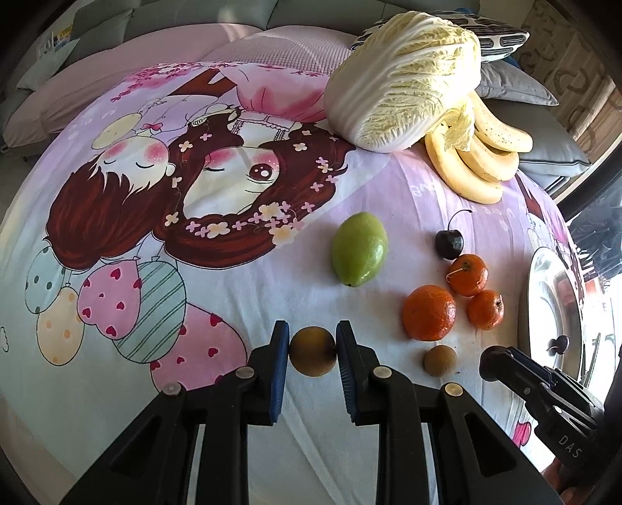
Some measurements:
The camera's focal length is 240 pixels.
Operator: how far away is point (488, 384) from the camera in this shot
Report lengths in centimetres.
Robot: 15.2 centimetres
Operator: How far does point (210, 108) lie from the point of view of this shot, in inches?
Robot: 8.0 inches
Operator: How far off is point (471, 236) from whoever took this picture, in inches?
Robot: 8.4 inches
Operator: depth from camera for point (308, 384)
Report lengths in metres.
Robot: 0.135 metres
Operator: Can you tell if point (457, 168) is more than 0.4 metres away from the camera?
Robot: No
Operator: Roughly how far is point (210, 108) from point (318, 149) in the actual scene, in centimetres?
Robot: 13.4 centimetres
